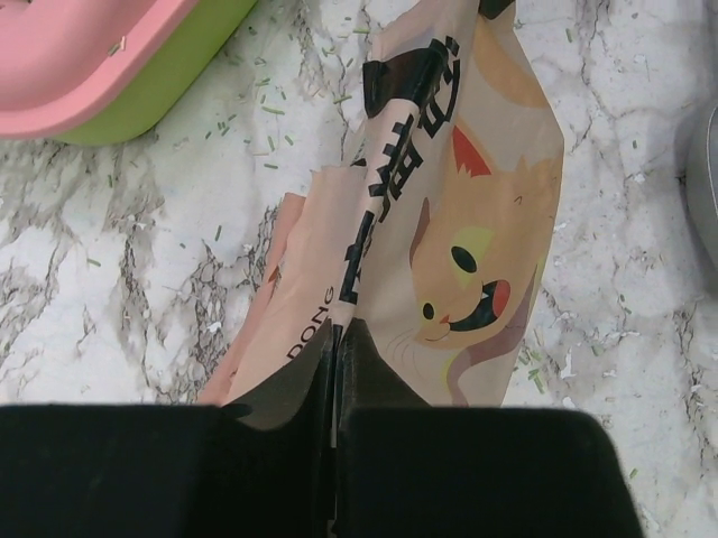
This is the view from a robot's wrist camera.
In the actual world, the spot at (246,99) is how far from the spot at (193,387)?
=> 196 millimeters
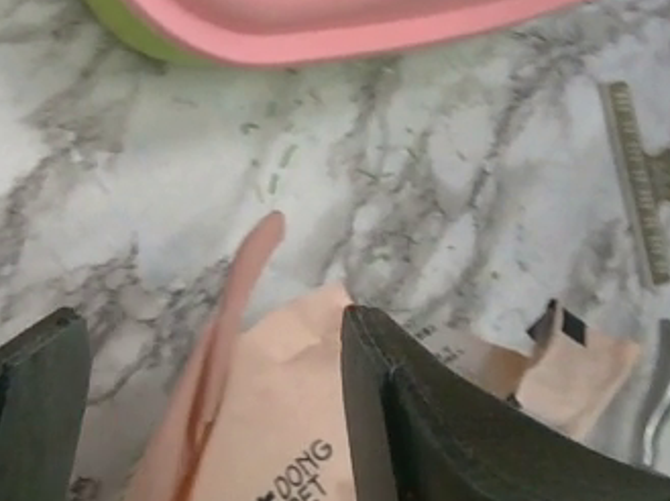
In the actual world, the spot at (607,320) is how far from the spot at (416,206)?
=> 179 millimeters
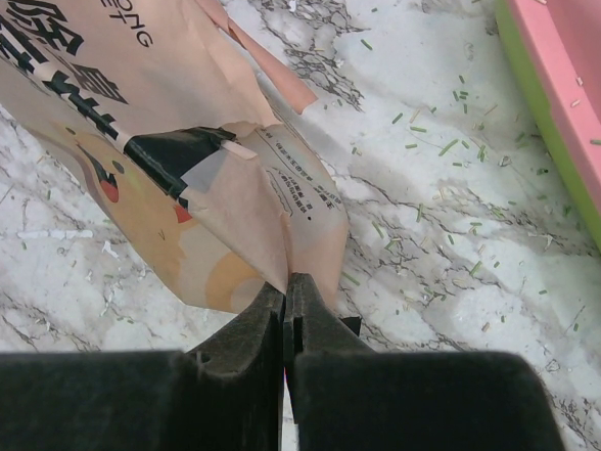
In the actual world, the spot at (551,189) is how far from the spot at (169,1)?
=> 248 millimeters
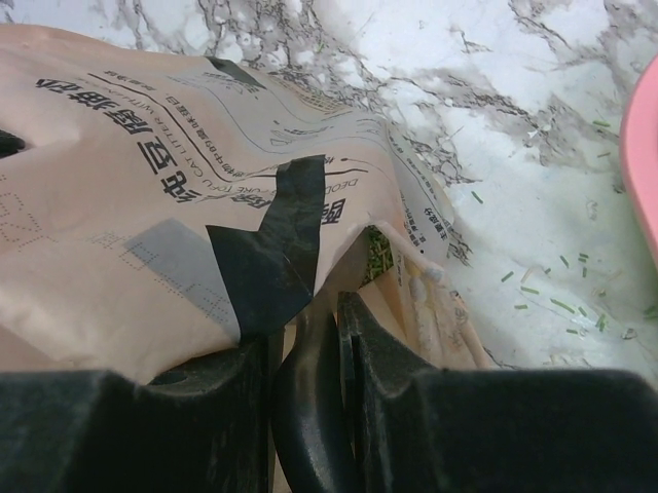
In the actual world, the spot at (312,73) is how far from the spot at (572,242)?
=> 223 millimeters
